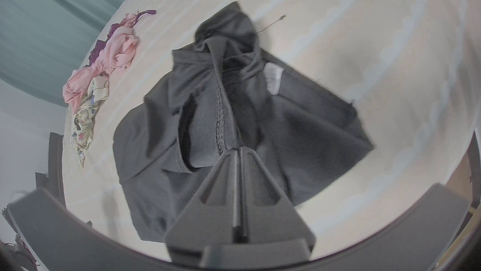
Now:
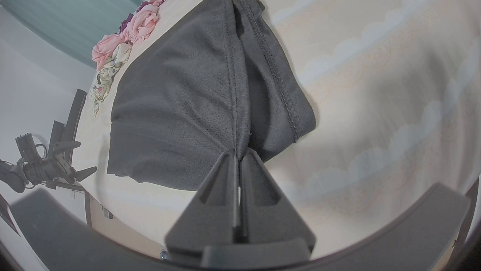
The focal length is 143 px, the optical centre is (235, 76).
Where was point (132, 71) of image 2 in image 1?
[135, 114]
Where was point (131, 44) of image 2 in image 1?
[107, 76]
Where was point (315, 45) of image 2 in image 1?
[364, 55]
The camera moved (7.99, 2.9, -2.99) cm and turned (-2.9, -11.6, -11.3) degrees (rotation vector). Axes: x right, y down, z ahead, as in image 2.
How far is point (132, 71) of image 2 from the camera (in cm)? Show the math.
Match in image 1: (135, 114)
Lens distortion: too large to triangulate
Depth by eye: about 22.8 cm
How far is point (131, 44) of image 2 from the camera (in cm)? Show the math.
Match in image 1: (107, 76)
Lens distortion: too large to triangulate
Depth by eye: about 48.3 cm
